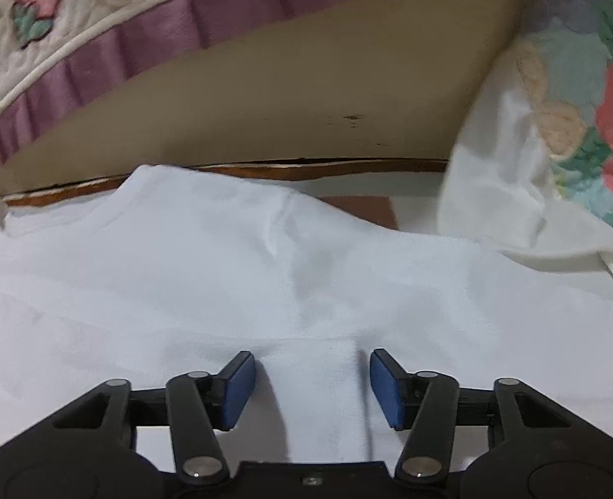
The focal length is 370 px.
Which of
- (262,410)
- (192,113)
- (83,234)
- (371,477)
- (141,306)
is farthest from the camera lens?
(192,113)

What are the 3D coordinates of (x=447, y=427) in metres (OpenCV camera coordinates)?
(0.029, 0.036, 0.067)

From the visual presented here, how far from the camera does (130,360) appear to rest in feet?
0.527

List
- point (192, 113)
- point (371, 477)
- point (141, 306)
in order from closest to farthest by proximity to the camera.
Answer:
point (371, 477)
point (141, 306)
point (192, 113)

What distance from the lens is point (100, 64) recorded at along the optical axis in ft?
0.751

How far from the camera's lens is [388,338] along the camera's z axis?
0.171 m

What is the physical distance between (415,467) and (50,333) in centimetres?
20.3

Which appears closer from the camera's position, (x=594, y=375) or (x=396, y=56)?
(x=594, y=375)

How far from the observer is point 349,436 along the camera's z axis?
0.426 feet

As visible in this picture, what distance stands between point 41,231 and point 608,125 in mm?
458

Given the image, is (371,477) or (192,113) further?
(192,113)

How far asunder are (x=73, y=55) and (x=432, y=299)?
12.38 inches

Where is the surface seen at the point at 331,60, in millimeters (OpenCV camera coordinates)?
(17, -137, 243)

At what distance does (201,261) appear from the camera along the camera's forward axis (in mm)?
209

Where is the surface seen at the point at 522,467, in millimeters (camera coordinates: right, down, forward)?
(38, 37, 48)

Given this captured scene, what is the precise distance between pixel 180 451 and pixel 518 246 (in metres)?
0.227

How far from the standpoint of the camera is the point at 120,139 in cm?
28.5

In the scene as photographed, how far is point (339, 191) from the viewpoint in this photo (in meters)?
0.276

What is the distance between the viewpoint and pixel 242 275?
196 millimetres

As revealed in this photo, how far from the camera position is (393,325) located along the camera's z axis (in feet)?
0.586

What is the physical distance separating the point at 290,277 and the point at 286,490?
139 millimetres

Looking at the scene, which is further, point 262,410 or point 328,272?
point 328,272

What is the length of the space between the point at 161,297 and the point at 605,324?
0.260 meters
